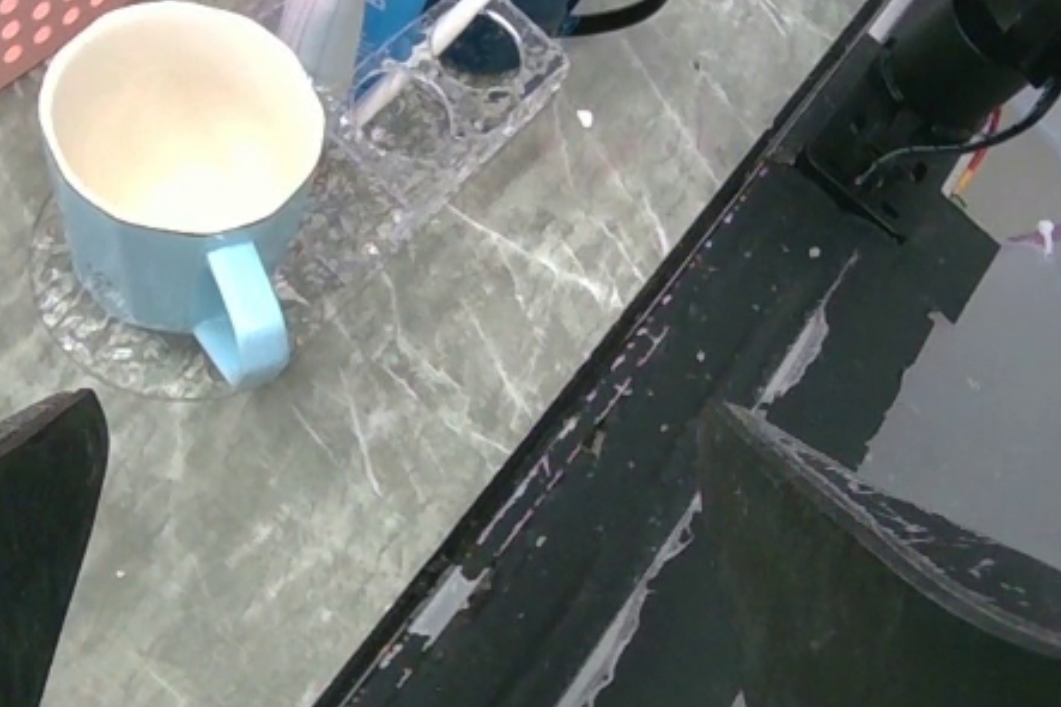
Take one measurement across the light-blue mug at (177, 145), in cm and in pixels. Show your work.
Physical span: about 10.7 cm
Edge pixels: (148, 326), (200, 6)
Span in pixels = sqrt((200 - 148)^2 + (326 - 6)^2) = 324 px
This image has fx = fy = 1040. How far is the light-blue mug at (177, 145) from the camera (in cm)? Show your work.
Depth = focal length * physical span / span in pixels = 1040 * 10.7 / 324 = 34.3 cm
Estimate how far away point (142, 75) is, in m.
0.33
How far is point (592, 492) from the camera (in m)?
0.42
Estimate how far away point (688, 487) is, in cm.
43.3
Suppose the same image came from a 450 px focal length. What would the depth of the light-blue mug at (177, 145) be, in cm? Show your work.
Depth = focal length * physical span / span in pixels = 450 * 10.7 / 324 = 14.9 cm
